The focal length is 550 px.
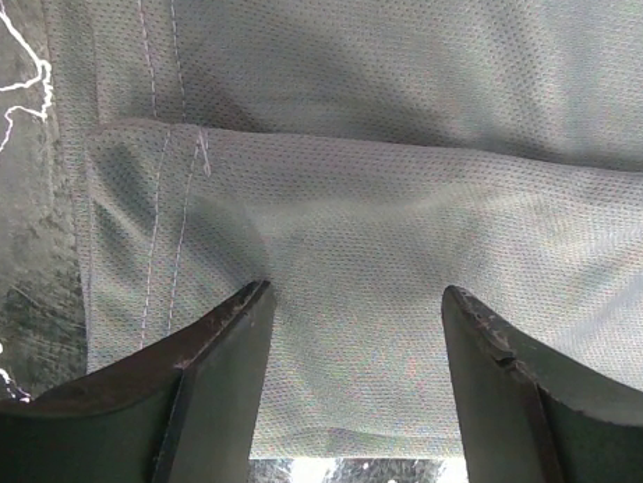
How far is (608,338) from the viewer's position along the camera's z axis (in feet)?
0.54

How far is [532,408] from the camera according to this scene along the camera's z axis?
7.8 centimetres

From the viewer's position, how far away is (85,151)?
0.424ft

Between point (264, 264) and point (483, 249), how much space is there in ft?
0.20

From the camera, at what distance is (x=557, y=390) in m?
0.08

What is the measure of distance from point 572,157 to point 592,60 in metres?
0.03

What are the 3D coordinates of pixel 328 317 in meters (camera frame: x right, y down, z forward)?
(0.002, 0.022, 0.156)

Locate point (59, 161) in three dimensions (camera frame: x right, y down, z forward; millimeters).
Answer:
(-62, -19, 133)

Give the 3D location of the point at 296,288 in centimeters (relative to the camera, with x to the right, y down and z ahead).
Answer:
(-0.7, 1.3, 15.2)

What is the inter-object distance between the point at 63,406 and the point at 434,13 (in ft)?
0.35

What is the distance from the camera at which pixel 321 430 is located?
175 millimetres

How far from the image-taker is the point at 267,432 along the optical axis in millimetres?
171

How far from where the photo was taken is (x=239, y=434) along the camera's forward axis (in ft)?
0.39

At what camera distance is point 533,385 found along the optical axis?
8.1 centimetres

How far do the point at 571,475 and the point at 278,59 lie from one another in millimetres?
101

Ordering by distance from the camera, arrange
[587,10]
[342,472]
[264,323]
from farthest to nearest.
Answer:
[342,472] > [264,323] > [587,10]

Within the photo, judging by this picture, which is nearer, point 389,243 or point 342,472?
point 389,243

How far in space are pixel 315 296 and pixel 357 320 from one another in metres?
0.01

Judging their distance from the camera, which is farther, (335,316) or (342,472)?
(342,472)

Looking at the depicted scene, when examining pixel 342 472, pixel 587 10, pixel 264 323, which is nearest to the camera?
pixel 587 10

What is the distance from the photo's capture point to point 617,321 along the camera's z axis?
0.16 m

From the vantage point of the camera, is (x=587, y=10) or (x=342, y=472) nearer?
(x=587, y=10)

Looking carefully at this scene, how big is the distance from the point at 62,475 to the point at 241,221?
0.09 metres
